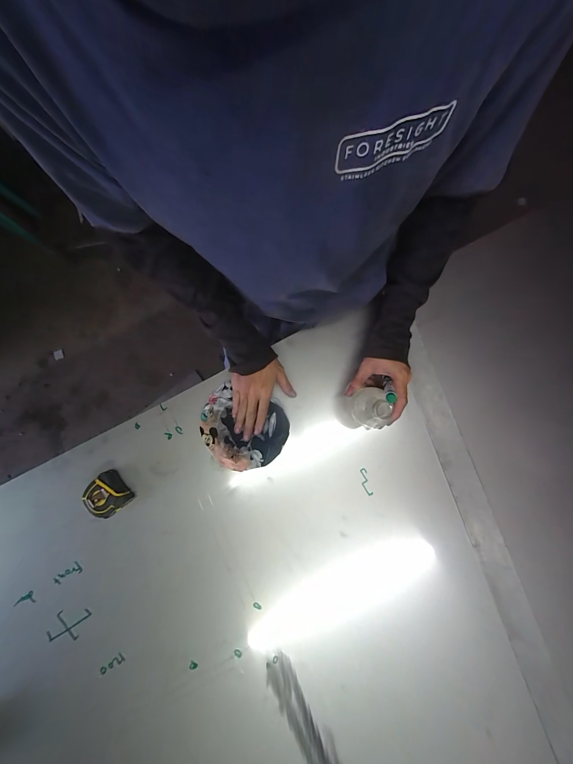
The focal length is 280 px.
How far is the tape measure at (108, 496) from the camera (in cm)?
53.5
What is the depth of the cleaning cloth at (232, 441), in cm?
55.0
